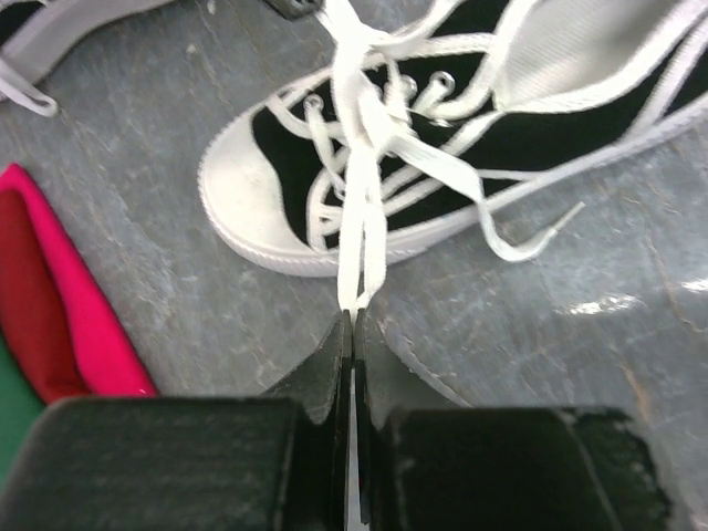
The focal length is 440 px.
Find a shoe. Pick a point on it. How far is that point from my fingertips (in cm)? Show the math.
Where the fingertips would meet: pixel (355, 321), depth ≈ 14.9 cm
Shoe: pixel (498, 104), depth ≈ 15.9 cm
Ahead = object depth - fingertip depth = 15.9 - 14.9 = 1.0 cm
Right of the fingertips ≈ 5.3 cm
Down from the fingertips ≈ -7.8 cm
Total distance = √(ahead² + right² + down²) = √(1.0² + 5.3² + (-7.8)²) = 9.5 cm
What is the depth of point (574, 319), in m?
0.210
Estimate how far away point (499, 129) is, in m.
0.152
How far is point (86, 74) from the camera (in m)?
0.288
